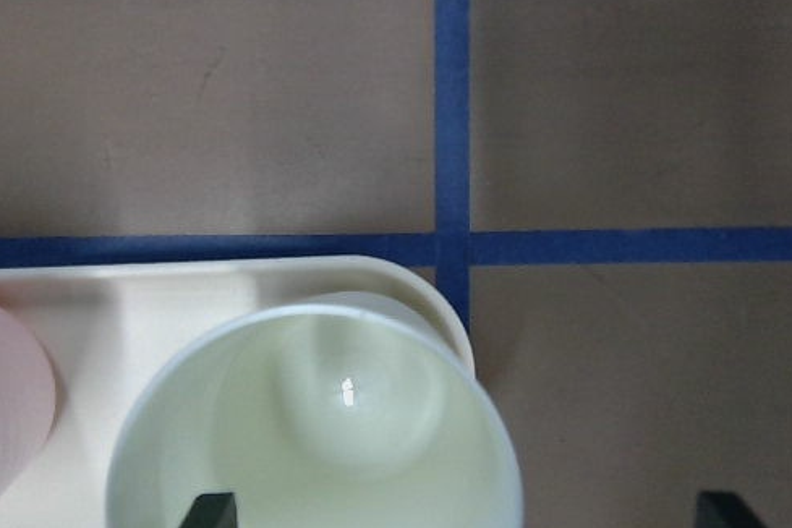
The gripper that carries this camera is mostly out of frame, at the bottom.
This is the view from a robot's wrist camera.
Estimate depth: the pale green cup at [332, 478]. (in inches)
8.8 in
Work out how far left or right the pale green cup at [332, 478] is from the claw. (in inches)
Left: 1.5 in
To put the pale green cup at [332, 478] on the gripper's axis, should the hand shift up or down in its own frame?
Down
